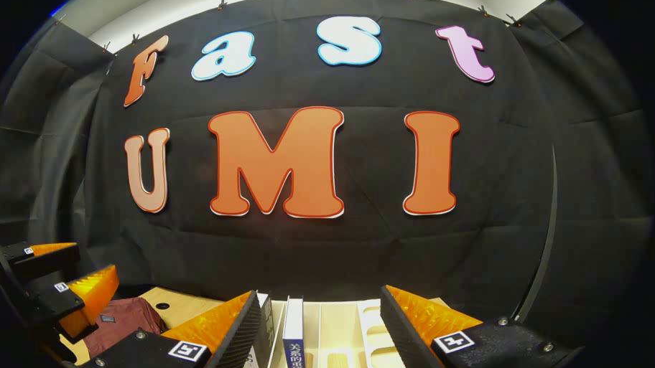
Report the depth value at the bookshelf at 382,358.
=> Roughly 11.6 in.
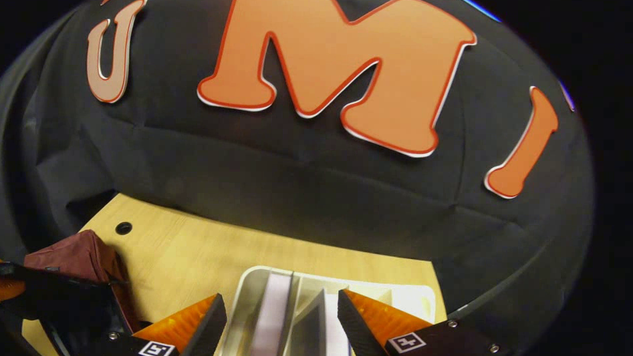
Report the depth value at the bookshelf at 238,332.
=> Roughly 11.2 in.
